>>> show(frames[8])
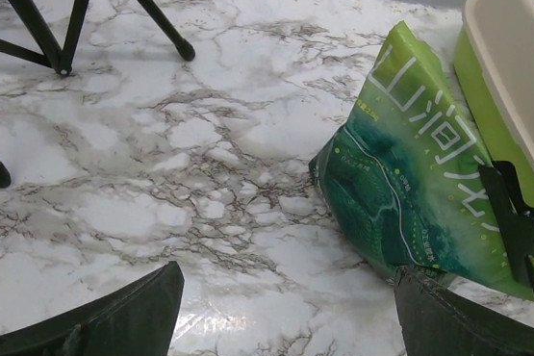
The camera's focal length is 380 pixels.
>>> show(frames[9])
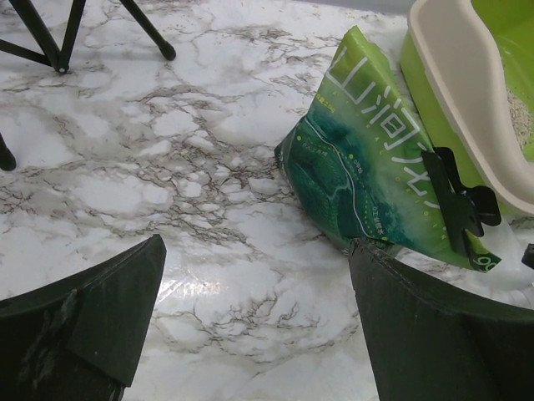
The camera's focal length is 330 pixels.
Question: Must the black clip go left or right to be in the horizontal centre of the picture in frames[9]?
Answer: Left.

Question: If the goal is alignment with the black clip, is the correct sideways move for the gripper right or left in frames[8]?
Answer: Right.

